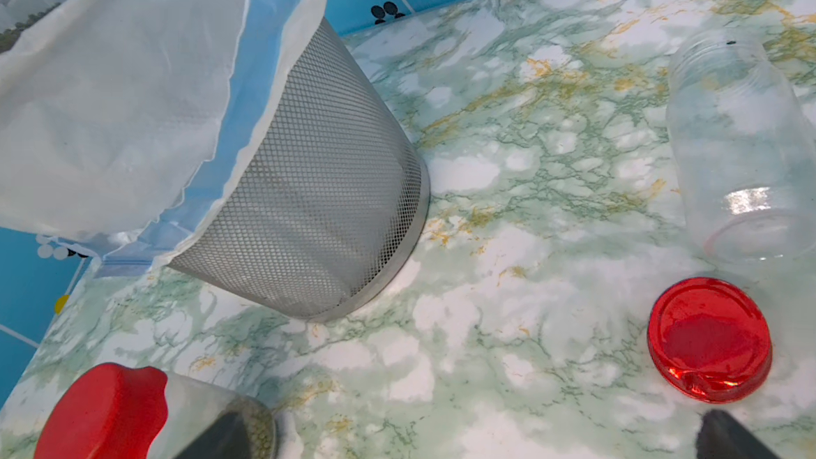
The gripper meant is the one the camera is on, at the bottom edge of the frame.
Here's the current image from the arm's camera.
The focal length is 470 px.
What is the current distance between the fingertips and the jar at (758, 199)?
Approximately 0.23 m
Say whether the arm needs to shift left or right to align with the red lid at (107, 420).
Left
What is the distance between the camera and the red lid at (107, 420)?
Approximately 0.26 m
